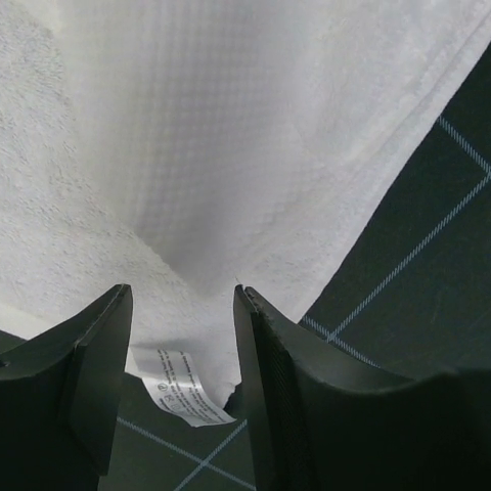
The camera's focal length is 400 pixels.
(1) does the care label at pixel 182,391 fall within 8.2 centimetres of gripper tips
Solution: yes
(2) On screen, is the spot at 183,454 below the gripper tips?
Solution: yes
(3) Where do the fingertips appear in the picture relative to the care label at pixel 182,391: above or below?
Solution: above
